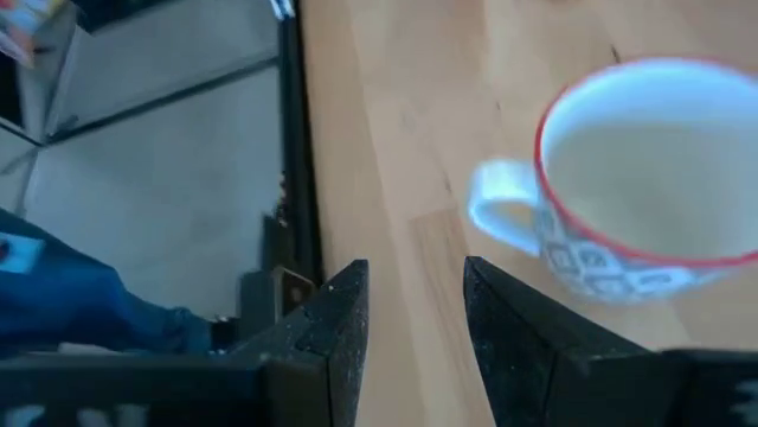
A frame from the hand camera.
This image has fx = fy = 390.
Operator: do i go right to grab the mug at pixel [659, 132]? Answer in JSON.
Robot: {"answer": true}
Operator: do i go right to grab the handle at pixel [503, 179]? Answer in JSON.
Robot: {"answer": true}
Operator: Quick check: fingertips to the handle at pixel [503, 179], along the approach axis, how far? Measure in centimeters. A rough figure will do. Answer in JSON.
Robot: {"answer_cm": 6}
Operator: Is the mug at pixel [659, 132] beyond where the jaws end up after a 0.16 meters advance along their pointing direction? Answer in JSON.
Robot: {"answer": false}
